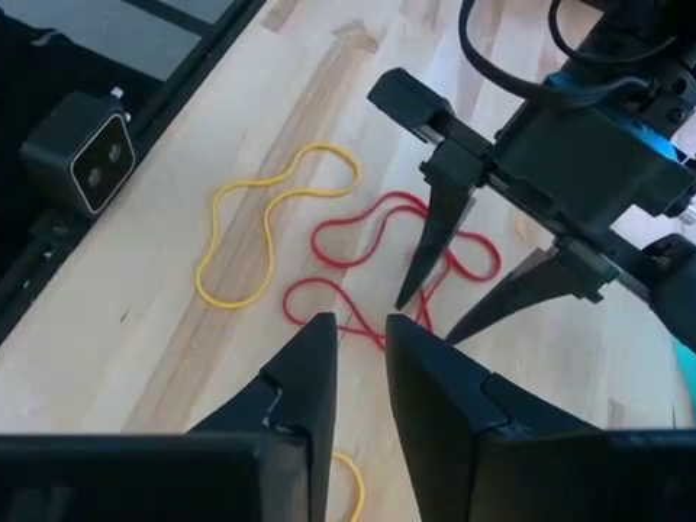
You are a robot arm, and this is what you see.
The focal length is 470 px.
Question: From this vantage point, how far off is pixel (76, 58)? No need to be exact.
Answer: 30 centimeters

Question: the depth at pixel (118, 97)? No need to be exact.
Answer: 25 centimeters

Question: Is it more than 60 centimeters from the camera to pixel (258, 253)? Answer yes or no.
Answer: no

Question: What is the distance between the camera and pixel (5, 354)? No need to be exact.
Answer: 22 centimeters

